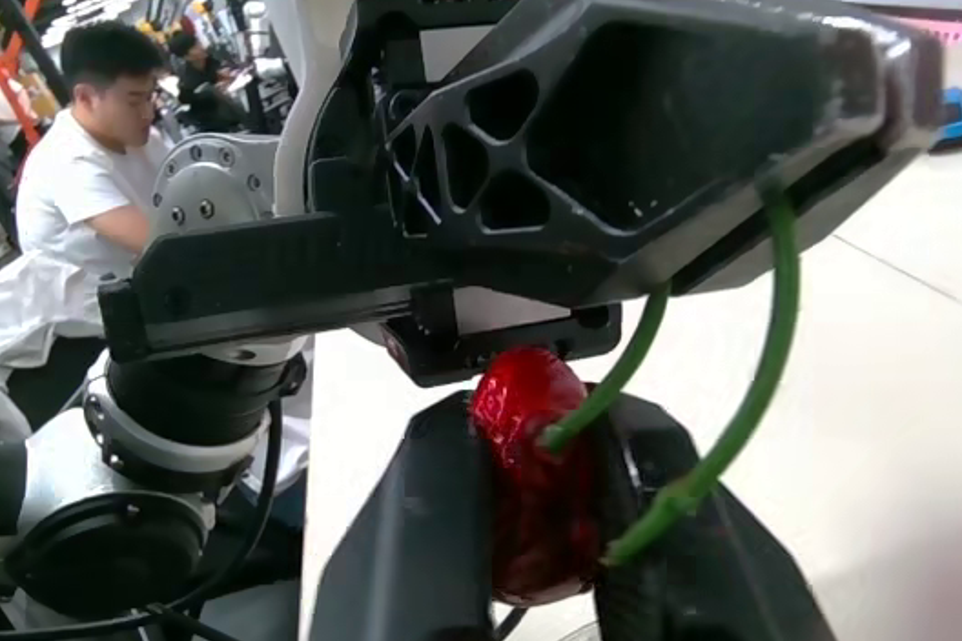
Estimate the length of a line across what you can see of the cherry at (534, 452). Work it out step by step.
Real span ≈ 2.9 cm
Endpoints: (520, 348), (554, 597)
Span in pixels = sqrt((554 - 520)^2 + (597 - 348)^2) = 251 px
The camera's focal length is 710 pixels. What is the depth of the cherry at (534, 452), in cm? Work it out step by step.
Depth = focal length * real span / span in pixels = 710 * 2.9 / 251 = 8.2 cm
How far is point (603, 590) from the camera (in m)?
0.072
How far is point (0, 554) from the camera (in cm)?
26.5
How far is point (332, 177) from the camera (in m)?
0.105
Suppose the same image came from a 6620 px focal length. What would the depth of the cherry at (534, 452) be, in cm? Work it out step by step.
Depth = focal length * real span / span in pixels = 6620 * 2.9 / 251 = 76.5 cm
